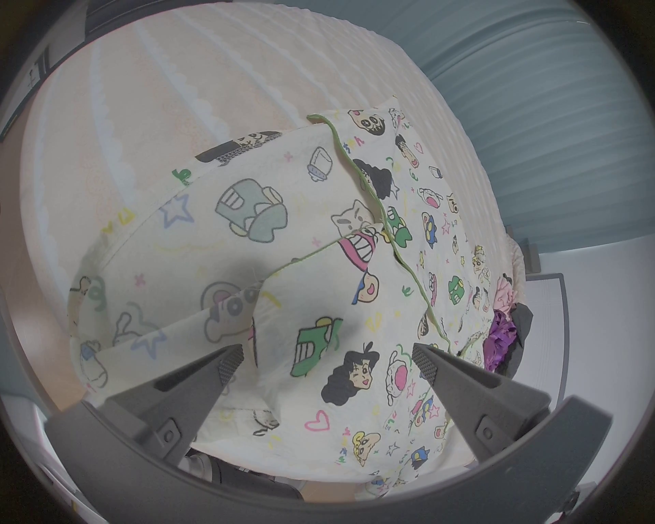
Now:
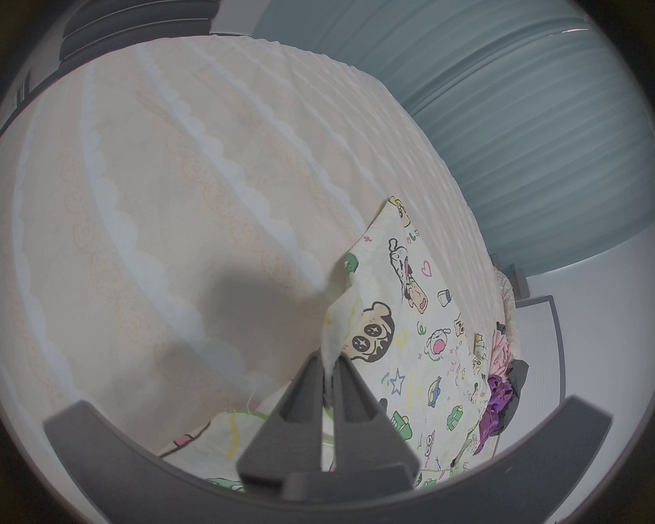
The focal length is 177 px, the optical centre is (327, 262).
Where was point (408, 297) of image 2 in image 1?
[401, 150]
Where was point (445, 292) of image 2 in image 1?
[436, 169]
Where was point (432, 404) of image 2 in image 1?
[429, 243]
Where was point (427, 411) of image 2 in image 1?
[425, 243]
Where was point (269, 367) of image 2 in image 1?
[310, 121]
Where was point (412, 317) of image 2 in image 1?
[405, 163]
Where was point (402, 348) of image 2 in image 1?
[396, 171]
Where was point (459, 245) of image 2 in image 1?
[460, 171]
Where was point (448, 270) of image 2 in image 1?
[444, 172]
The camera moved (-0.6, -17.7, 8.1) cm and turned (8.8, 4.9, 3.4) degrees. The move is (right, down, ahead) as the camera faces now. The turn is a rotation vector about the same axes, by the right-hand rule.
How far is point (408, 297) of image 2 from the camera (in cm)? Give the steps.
Same point in image 1: (401, 150)
Lens distortion: too large to triangulate
Depth: about 18.1 cm
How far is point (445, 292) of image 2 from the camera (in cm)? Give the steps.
Same point in image 1: (436, 169)
Lens distortion: too large to triangulate
Depth: about 22.5 cm
